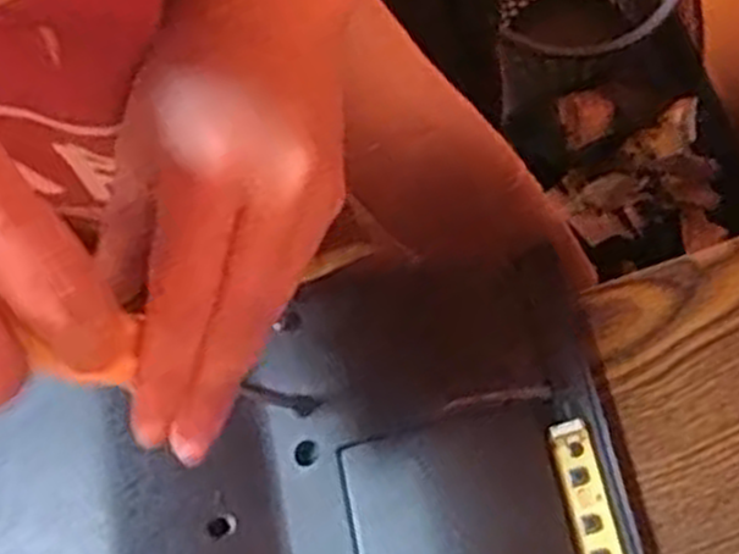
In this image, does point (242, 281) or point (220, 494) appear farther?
point (220, 494)

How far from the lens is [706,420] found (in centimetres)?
38.2

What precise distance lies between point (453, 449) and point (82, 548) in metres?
0.12

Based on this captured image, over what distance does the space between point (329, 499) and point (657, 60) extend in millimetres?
966

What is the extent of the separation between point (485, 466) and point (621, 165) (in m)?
0.64

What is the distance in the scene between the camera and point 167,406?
0.904ft

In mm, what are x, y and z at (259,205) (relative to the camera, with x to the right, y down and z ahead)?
(-27, -20, 268)

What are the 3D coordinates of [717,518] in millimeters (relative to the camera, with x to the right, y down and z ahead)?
(137, 95, 370)

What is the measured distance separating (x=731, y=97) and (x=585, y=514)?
783mm

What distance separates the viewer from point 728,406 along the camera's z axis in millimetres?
382

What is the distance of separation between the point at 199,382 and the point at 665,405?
20.0 centimetres

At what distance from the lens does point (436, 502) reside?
357mm

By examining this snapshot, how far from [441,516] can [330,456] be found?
0.04 m

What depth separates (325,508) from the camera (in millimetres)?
360

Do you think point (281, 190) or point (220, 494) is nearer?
point (281, 190)

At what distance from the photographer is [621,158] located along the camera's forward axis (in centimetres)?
93.5

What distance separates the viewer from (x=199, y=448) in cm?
29.1

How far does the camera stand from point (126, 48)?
0.29 meters

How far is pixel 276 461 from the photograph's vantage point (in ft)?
1.21

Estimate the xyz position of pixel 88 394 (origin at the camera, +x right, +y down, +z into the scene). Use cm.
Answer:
(-9.2, 3.8, 36.3)
